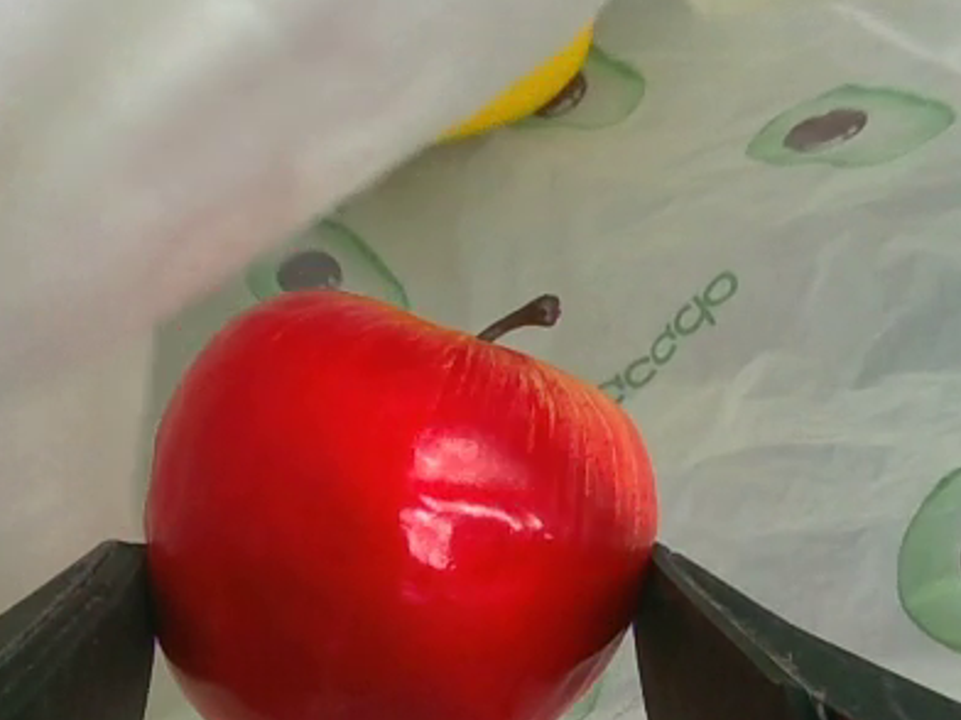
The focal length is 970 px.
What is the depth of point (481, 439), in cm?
11.9
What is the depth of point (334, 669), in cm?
11.6
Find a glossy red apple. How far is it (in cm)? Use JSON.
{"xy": [398, 549], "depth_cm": 11.3}
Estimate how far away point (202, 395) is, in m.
0.13
